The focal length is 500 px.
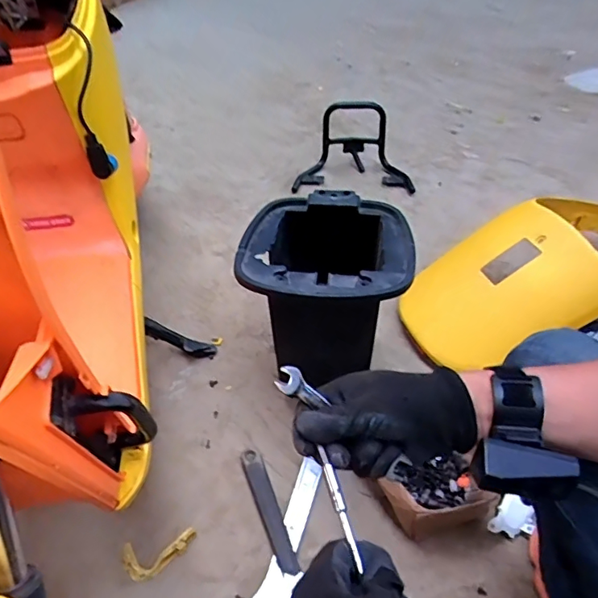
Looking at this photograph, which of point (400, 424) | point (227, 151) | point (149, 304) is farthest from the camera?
point (227, 151)

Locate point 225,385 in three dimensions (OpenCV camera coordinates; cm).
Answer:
(-14.2, 16.7, 96.5)

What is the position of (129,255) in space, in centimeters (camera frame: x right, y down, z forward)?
(-29.7, -7.7, 87.4)

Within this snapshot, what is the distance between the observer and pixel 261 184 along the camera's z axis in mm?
1461

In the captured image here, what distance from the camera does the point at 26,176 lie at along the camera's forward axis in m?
0.753

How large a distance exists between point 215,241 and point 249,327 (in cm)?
31.8

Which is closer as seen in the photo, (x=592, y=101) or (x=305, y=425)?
(x=305, y=425)

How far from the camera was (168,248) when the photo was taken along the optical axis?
1.258m

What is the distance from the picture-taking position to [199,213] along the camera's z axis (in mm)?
1356

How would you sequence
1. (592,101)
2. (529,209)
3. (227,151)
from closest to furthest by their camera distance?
(529,209)
(227,151)
(592,101)

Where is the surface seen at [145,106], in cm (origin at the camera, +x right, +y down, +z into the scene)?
(-57.5, -72.0, 187.3)

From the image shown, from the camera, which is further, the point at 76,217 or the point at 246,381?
the point at 246,381

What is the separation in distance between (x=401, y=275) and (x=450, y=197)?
81.6 cm

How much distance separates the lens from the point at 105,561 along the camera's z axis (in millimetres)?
740

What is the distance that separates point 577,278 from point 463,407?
2.303 ft

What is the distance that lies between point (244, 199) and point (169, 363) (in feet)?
1.859

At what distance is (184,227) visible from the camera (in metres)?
1.308

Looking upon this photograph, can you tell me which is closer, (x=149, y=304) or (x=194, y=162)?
(x=149, y=304)

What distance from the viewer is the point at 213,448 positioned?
2.829ft

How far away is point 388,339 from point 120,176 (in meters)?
0.596

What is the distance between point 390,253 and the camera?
28.86 inches

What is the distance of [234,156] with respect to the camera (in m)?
1.521

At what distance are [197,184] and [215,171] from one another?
0.080 m
